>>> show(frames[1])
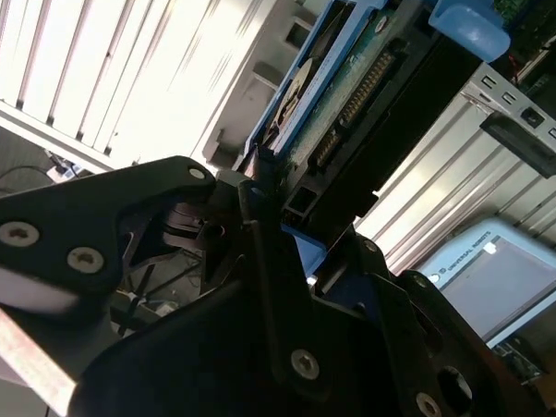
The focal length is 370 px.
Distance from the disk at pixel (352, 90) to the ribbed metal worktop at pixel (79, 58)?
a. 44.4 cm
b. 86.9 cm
a
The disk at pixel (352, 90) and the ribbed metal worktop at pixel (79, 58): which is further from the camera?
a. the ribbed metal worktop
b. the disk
a
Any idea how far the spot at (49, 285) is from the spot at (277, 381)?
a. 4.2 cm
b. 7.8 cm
a
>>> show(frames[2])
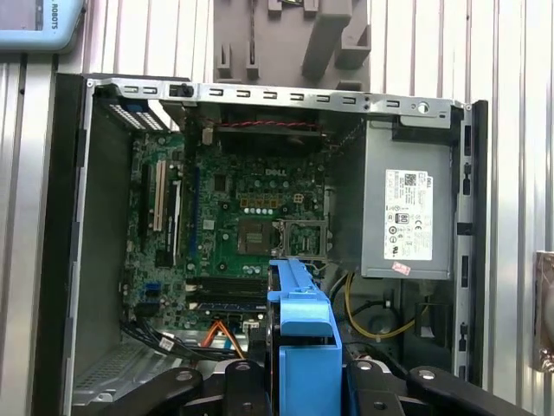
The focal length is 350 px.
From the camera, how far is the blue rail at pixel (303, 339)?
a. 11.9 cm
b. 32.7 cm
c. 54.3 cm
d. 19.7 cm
a
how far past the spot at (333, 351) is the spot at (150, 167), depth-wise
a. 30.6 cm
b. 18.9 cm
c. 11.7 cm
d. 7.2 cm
a
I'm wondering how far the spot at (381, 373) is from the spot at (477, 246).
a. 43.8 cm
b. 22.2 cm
b
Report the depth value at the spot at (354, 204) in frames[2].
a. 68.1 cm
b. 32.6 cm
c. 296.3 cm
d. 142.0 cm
b
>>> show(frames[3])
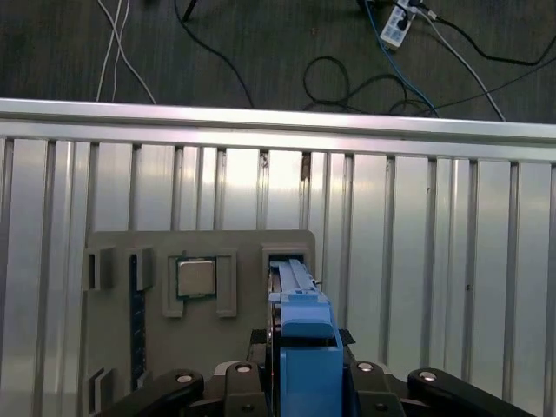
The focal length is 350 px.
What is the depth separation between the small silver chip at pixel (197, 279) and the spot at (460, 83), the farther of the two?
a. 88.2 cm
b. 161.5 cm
a
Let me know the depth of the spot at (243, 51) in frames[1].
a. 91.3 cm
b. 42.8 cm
b
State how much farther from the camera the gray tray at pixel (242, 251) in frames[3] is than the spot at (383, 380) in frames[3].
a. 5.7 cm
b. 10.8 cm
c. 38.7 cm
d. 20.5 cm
d
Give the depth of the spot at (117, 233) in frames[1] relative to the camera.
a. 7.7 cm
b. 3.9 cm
a
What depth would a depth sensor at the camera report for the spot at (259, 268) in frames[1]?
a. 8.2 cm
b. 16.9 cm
a
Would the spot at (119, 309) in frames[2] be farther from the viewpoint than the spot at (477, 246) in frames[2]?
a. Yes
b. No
a
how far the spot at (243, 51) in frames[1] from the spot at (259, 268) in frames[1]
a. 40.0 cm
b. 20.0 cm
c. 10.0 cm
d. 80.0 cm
a
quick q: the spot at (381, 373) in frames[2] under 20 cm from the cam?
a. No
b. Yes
b
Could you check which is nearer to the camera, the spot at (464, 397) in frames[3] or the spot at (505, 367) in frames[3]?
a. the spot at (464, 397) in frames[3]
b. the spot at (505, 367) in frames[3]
a
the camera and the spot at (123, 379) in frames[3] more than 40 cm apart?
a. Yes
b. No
b
